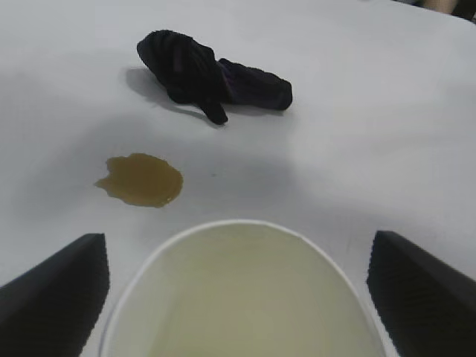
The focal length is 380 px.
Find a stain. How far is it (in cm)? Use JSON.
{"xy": [142, 180], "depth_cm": 21.8}
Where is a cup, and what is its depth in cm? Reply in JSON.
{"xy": [245, 312], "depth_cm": 14.5}
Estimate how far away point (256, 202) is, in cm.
22.4
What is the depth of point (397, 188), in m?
0.26
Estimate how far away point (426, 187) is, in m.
0.26
